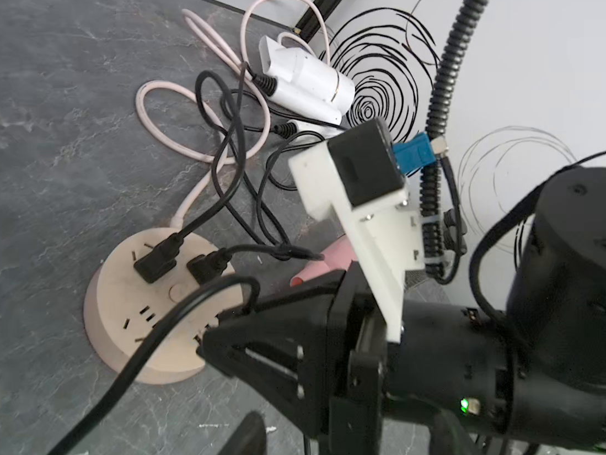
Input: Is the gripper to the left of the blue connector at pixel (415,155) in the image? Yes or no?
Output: Yes
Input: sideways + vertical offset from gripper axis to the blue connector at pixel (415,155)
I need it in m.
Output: 0.029 m to the right, 0.035 m up
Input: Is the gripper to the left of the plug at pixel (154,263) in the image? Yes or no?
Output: No
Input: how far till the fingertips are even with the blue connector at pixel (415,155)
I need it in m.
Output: 0.096 m
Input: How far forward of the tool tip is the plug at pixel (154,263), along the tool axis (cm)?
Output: 16.1 cm
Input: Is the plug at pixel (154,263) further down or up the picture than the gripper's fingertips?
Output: Up
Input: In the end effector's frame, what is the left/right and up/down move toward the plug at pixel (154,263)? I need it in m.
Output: 0.142 m to the left, 0.063 m down
